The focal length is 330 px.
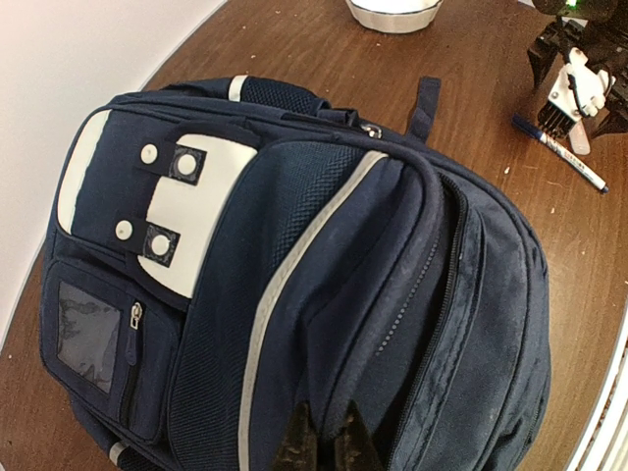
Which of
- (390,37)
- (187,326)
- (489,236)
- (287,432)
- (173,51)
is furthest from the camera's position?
(173,51)

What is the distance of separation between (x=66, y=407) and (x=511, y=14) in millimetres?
840

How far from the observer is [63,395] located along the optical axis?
30.4 centimetres

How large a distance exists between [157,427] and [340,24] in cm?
51.7

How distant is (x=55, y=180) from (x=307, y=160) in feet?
1.510

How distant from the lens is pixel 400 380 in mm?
147

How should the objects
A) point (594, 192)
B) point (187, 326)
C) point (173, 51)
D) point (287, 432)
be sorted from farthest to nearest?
point (173, 51)
point (594, 192)
point (187, 326)
point (287, 432)

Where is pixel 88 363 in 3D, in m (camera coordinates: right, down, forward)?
(-0.197, 0.099, 0.220)

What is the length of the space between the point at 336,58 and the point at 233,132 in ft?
0.804

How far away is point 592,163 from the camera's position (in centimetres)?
29.1

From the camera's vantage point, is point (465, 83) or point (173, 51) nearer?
point (465, 83)

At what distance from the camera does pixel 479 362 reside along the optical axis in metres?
0.144

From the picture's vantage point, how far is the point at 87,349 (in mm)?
222

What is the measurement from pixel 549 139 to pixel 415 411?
1.075ft

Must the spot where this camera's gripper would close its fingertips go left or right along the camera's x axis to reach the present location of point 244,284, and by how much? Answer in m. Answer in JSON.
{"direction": "left", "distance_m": 0.043}

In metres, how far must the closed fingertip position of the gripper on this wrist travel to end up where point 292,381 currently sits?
0.024

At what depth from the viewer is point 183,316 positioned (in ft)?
0.695

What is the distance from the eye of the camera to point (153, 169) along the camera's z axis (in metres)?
0.223

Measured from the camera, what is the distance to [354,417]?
0.080 meters

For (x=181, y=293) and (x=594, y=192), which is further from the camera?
(x=594, y=192)

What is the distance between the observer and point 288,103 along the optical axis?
253mm

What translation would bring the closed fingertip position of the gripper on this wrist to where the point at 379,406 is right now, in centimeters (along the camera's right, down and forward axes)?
(2.6, 2.4, 5.2)

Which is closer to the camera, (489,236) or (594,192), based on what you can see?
(489,236)

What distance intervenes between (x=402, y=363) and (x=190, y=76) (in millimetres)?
469

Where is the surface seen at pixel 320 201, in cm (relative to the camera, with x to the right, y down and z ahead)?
(-0.1, -1.8, 13.8)

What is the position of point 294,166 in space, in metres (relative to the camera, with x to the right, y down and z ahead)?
(-0.014, -0.040, 0.163)

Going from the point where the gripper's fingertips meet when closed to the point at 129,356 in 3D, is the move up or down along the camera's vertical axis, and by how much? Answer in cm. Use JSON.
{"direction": "down", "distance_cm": 3.2}
